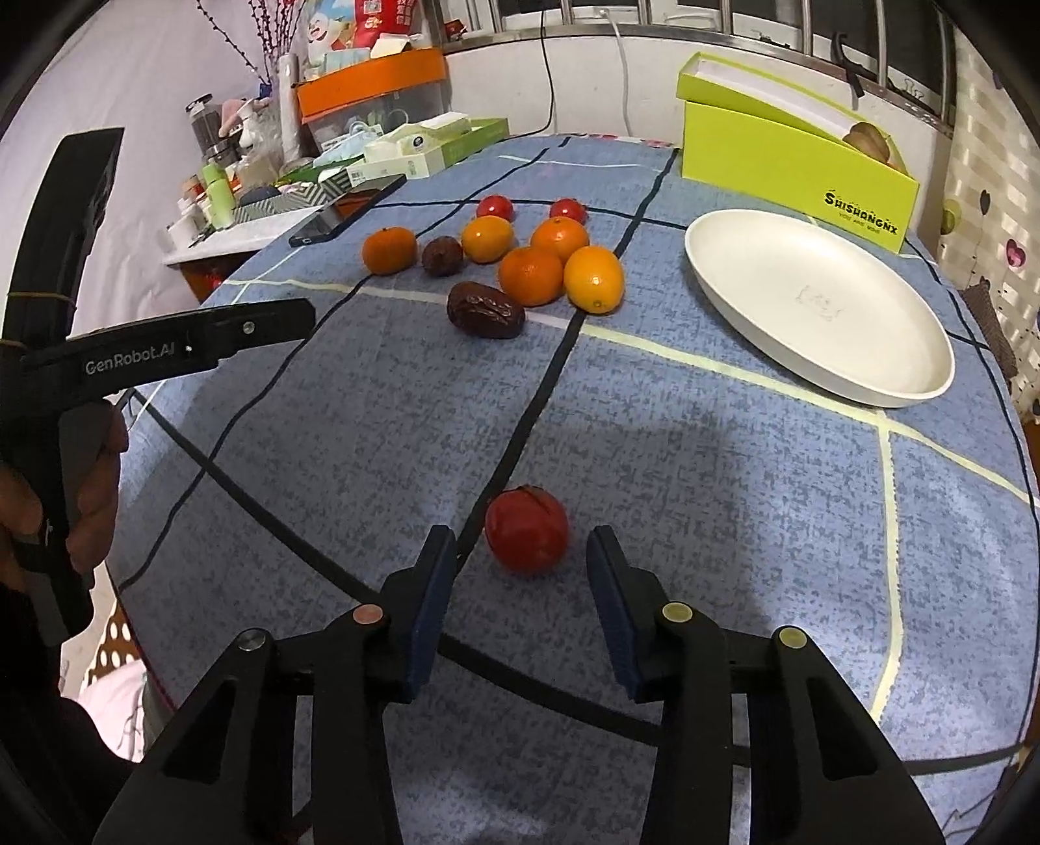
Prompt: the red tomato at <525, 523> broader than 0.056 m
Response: No.

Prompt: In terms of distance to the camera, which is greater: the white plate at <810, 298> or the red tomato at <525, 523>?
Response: The white plate.

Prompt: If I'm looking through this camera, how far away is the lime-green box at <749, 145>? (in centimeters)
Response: Roughly 27.1 cm.

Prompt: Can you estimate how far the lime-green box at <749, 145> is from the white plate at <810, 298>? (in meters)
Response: Roughly 0.227 m.

